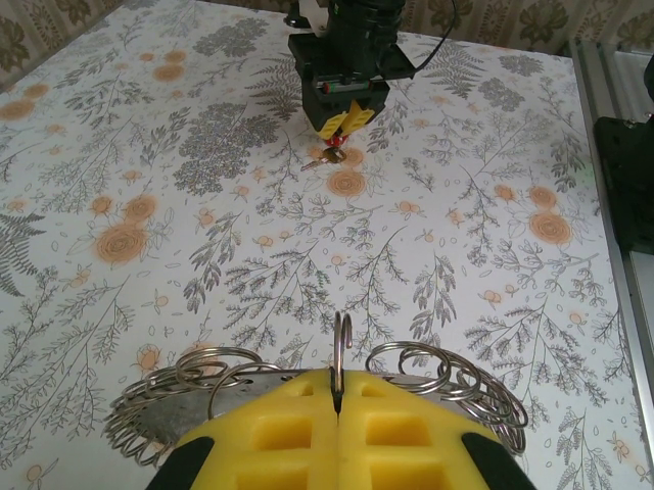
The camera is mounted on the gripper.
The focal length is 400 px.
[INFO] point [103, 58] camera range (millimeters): 541
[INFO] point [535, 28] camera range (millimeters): 607
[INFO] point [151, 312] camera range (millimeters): 316
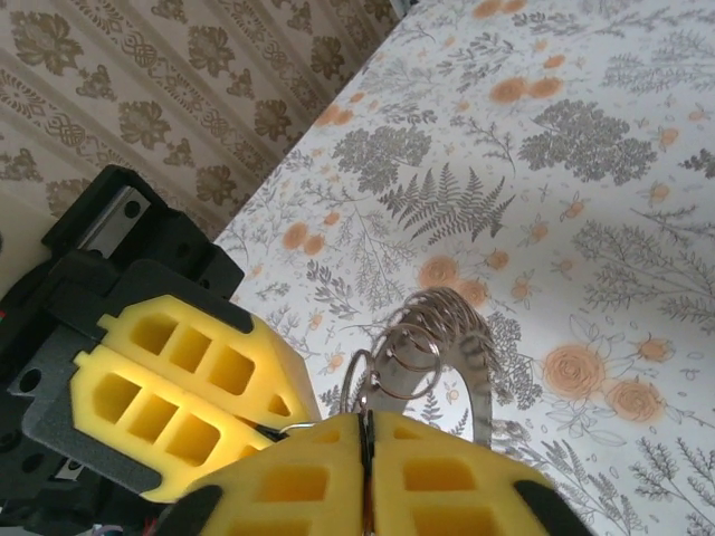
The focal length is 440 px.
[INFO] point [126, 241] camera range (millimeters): 149
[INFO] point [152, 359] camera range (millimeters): 113
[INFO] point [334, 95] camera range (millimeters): 765
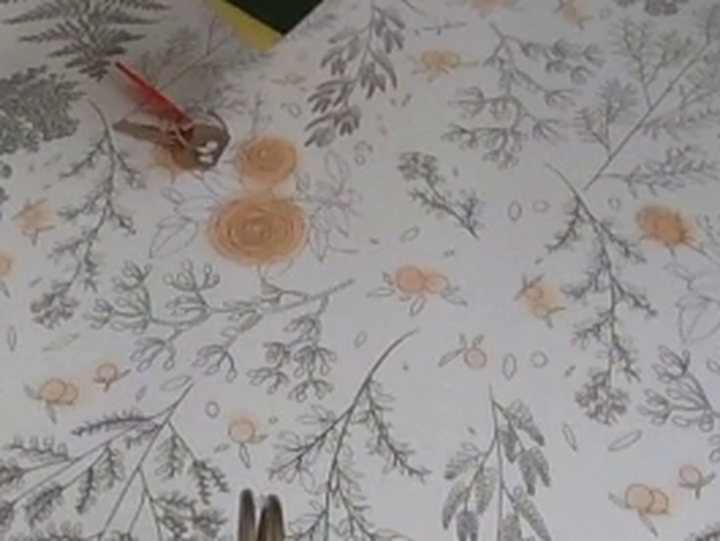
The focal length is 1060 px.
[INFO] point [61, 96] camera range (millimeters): 475
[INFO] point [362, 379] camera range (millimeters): 380
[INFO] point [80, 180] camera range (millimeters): 440
